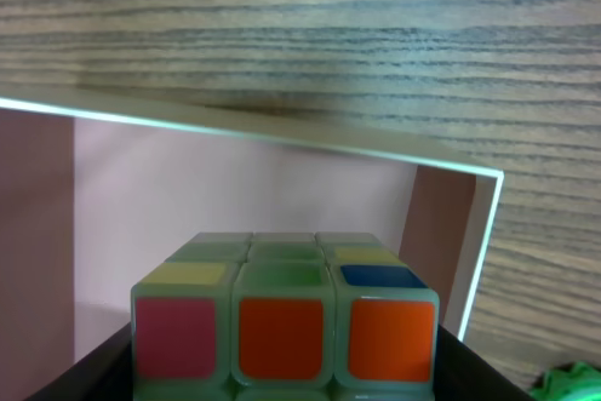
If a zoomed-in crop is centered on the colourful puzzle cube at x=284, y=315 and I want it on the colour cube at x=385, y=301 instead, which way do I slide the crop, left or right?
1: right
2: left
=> 1
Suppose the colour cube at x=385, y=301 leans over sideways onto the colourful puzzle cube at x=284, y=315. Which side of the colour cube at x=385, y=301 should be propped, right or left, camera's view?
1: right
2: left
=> 2
